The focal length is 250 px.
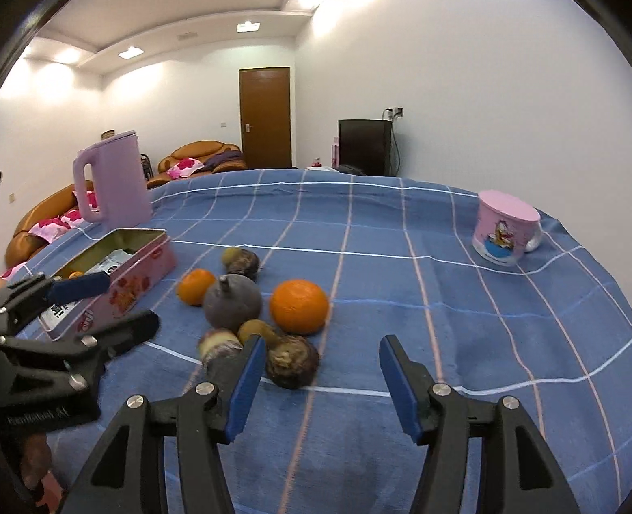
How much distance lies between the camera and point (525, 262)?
0.272 metres

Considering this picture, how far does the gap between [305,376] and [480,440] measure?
0.414ft

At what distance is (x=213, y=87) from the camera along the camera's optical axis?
320.5 centimetres

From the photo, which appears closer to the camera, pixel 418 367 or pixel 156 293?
pixel 418 367

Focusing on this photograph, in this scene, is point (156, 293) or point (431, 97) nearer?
point (156, 293)

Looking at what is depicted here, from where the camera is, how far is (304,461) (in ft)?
0.338

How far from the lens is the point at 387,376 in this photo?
0.093m

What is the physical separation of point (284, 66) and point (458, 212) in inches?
178.48

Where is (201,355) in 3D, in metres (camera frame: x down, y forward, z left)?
(0.064, 0.143, 0.076)

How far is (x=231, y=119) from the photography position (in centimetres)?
358.1

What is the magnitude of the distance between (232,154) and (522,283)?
372.1cm

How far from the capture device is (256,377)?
9.3 centimetres

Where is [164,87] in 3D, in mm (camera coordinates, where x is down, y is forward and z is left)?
(-2894, 2873, 2528)

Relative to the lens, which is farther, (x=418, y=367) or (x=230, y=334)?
(x=230, y=334)

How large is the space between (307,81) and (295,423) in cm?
393.0

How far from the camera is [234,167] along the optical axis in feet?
10.169

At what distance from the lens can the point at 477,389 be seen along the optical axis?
0.435 feet
